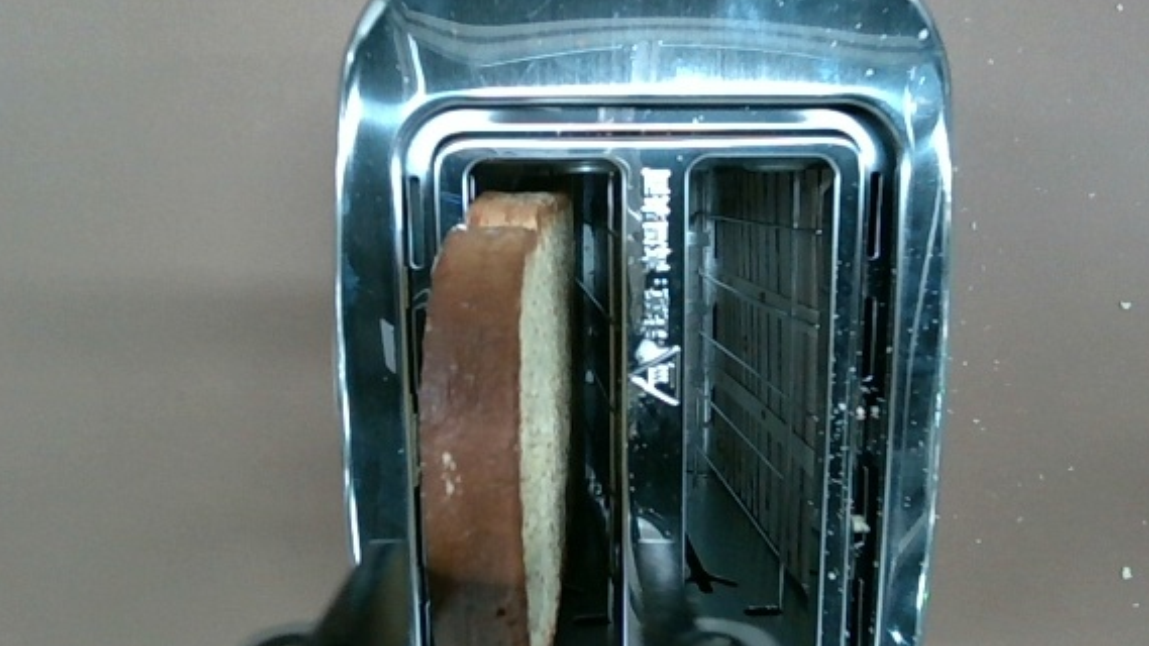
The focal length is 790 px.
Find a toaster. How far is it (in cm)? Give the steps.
Position in the image: (727, 85)
Edge pixels: (340, 339), (946, 339)
Apparent size = 946 − 340 = 606 px
Actual size ≈ 15.1 cm
Distance from the camera = focal length × actual size / apparent size = 790 × 15.1 / 606 = 19.7 cm
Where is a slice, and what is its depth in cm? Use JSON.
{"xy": [497, 348], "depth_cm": 14.2}
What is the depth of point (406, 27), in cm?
17.5
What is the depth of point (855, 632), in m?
0.208
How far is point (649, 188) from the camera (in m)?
0.186
